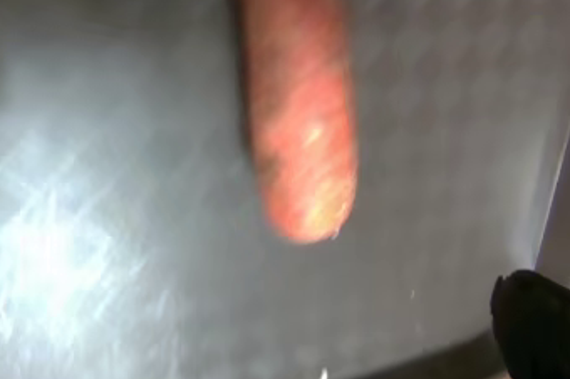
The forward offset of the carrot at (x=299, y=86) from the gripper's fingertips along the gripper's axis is 5 cm.
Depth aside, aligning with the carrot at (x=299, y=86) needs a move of 2 cm to the right and 2 cm up.
